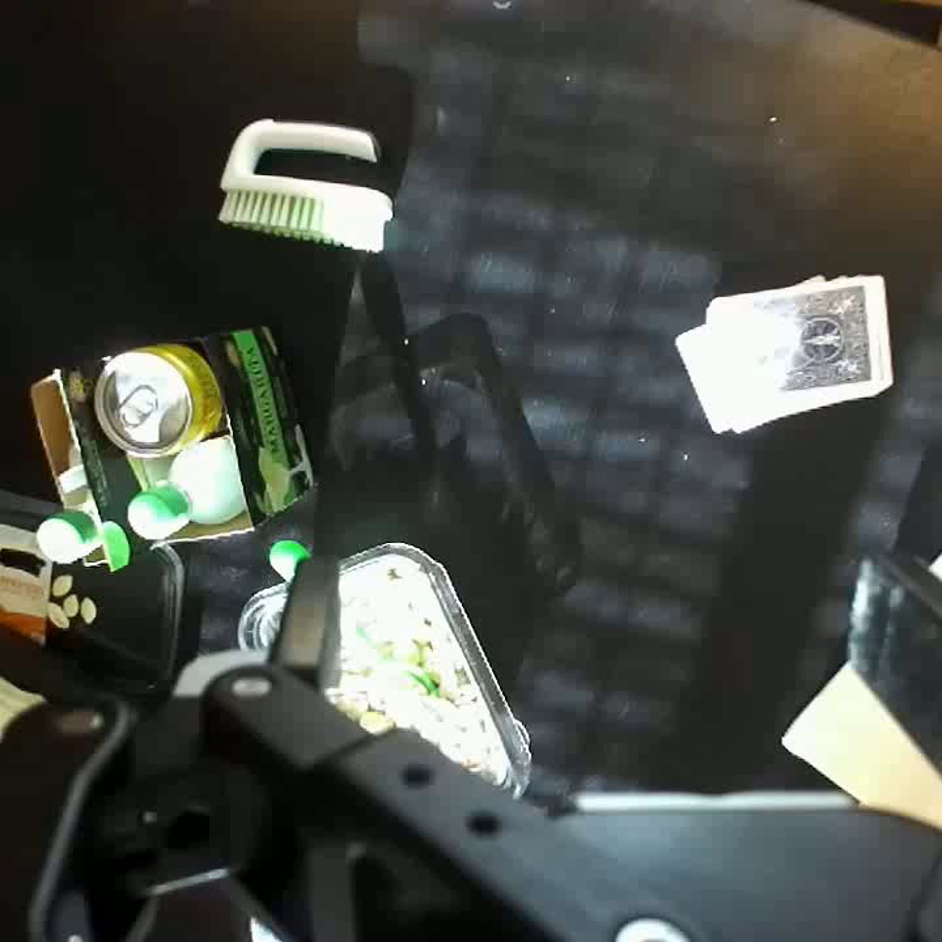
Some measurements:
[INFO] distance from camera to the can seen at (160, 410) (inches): 19.6
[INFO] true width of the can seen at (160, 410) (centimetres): 6.4
